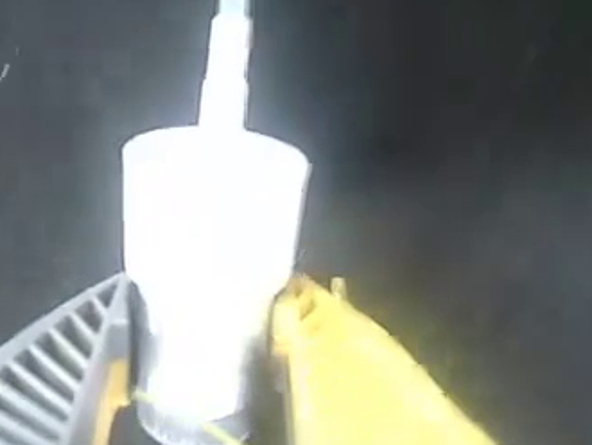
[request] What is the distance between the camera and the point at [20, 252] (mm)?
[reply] The distance between the lens and the point at [20, 252] is 159 mm.
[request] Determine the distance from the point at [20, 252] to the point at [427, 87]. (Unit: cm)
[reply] The point at [20, 252] and the point at [427, 87] sit about 8.5 cm from each other.
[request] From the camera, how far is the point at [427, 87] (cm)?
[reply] Relative to the camera, the point at [427, 87] sits at a depth of 14.0 cm.
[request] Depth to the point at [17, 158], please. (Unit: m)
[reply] Looking through the camera, the point at [17, 158] is about 0.152 m away.
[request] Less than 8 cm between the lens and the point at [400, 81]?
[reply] Nope.
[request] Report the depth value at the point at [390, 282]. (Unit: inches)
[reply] Measured from the camera, the point at [390, 282] is 6.0 in away.
